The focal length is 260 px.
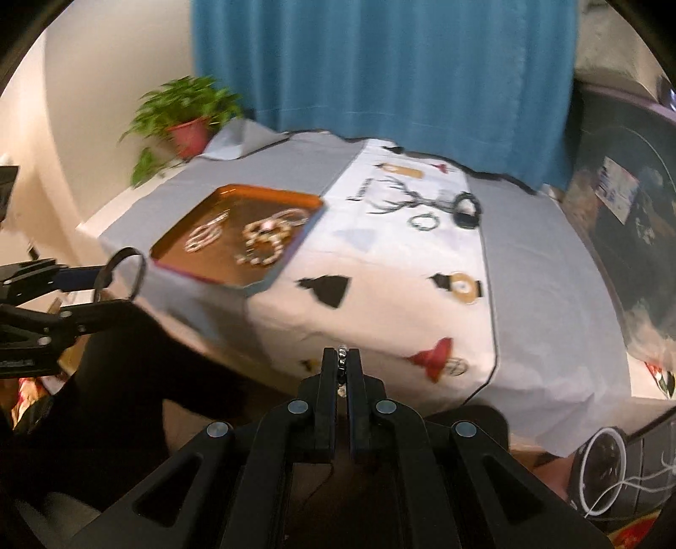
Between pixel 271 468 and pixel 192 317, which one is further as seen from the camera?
pixel 192 317

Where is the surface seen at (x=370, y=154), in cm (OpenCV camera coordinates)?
(9.2, -38.4, 69.0)

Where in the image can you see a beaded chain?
(341,368)

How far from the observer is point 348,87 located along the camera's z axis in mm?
607

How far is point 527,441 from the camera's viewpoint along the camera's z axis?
0.930 ft

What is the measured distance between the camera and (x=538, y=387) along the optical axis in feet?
0.782

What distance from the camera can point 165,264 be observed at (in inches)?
13.44

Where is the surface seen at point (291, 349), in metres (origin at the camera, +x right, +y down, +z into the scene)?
(-0.066, 0.090, 0.356)

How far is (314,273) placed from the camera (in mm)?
351

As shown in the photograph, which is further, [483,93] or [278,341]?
[483,93]

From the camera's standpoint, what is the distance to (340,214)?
1.485 ft

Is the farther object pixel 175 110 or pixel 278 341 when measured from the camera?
pixel 175 110

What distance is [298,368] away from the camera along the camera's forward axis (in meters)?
0.399

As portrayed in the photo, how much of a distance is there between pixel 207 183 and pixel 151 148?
400mm

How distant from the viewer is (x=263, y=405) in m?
0.700

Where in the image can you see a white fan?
(600, 477)

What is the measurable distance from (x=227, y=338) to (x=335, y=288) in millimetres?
236

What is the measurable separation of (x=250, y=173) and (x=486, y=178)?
667 millimetres

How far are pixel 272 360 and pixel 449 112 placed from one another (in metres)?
0.744
